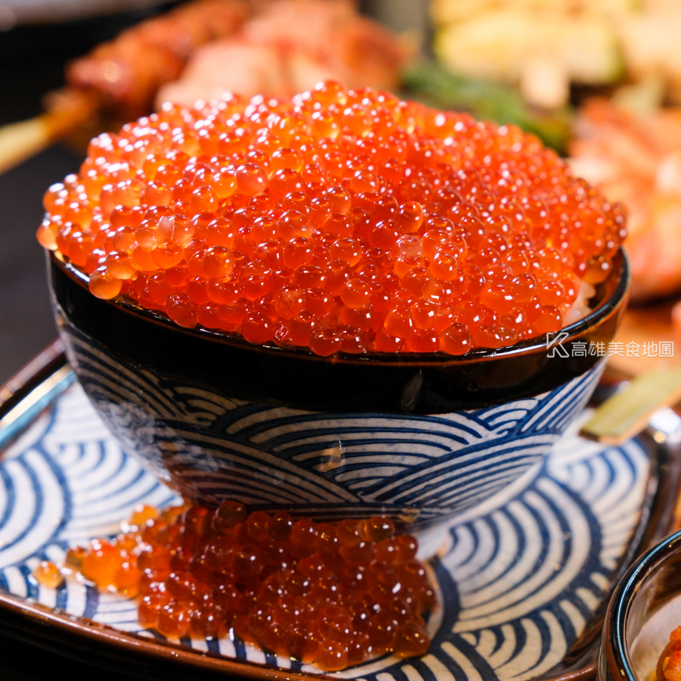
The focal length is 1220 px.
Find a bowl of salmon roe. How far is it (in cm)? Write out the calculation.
Position in the image: (333, 300)
Edges: (51, 277), (614, 322)
Apparent size = √((614 - 51)² + (322 - 277)²) = 565 px
Actual size ≈ 11.2 cm
Depth = focal length × actual size / apparent size = 1220 × 11.2 / 565 = 24.2 cm
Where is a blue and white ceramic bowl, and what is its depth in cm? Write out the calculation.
Position in the image: (327, 411)
Edges: (82, 384), (567, 424)
Apparent size = √((567 - 82)² + (424 - 384)²) = 487 px
Actual size ≈ 9.7 cm
Depth = focal length × actual size / apparent size = 1220 × 9.7 / 487 = 24.3 cm
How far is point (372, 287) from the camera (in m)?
0.23
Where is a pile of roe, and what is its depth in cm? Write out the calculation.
Position in the image: (337, 222)
Edges: (47, 204), (619, 245)
Apparent size = √((619 - 47)² + (245 - 204)²) = 573 px
Actual size ≈ 11.4 cm
Depth = focal length × actual size / apparent size = 1220 × 11.4 / 573 = 24.3 cm
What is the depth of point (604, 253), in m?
0.27
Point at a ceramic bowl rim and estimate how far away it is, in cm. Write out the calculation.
Position in the image: (380, 360)
Edges: (49, 256), (621, 306)
Apparent size = √((621 - 49)² + (306 - 256)²) = 574 px
Actual size ≈ 11.0 cm
Depth = focal length × actual size / apparent size = 1220 × 11.0 / 574 = 23.4 cm
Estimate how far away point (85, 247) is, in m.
0.24
